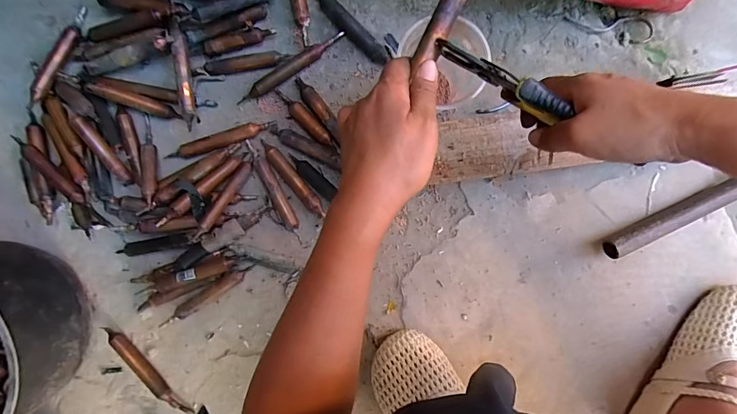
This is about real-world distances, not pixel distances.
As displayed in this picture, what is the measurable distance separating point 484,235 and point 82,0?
23.00 inches

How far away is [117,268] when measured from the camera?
534 millimetres

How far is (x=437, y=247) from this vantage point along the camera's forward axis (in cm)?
52.5

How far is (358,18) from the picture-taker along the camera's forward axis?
513 millimetres

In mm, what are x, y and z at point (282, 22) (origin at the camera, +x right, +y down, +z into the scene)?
(-112, -238, 521)

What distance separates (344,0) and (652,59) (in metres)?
0.413

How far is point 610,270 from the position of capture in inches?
20.25

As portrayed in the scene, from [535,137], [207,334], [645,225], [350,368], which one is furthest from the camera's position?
[207,334]

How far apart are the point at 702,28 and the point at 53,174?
853 mm

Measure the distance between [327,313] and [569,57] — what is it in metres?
0.444

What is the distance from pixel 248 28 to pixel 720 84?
547 millimetres

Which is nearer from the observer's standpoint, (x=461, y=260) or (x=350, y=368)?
(x=350, y=368)

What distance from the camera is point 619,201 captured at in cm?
51.0

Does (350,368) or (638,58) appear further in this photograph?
(638,58)

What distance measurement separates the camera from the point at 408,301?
0.530m

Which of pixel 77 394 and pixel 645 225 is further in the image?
pixel 77 394

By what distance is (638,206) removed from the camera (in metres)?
0.510

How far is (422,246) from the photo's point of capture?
0.526 metres

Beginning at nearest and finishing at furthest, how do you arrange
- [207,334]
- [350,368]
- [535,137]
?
[350,368] → [535,137] → [207,334]

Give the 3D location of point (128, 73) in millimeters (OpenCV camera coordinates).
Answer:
(-300, -166, 504)

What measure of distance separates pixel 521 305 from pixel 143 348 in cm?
50.2

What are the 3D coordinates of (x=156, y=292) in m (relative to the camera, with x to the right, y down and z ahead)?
(-0.272, 0.110, 0.517)

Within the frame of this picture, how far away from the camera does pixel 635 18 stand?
0.532 metres
